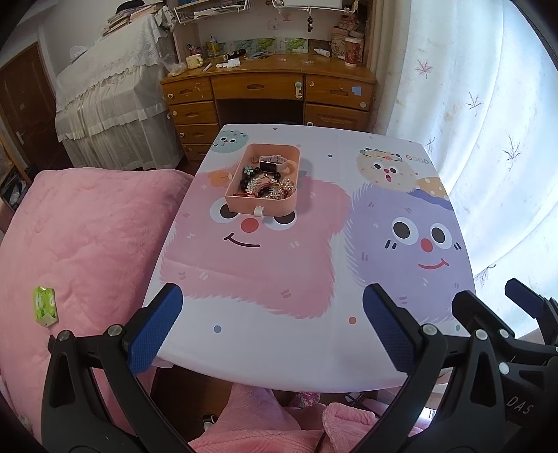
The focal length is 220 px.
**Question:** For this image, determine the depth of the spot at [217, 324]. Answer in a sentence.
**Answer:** Looking through the camera, the spot at [217, 324] is about 30.8cm away.

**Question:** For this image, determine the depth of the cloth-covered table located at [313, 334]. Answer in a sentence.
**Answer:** Looking through the camera, the cloth-covered table located at [313, 334] is about 29.3cm away.

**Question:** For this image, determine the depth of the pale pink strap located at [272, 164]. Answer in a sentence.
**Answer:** Looking through the camera, the pale pink strap located at [272, 164] is about 46.2cm away.

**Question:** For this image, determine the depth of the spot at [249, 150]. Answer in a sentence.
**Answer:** Looking through the camera, the spot at [249, 150] is about 50.0cm away.

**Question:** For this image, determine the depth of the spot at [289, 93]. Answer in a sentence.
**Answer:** Looking through the camera, the spot at [289, 93] is about 94.6cm away.

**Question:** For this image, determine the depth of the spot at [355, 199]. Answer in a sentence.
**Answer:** Looking through the camera, the spot at [355, 199] is about 44.0cm away.

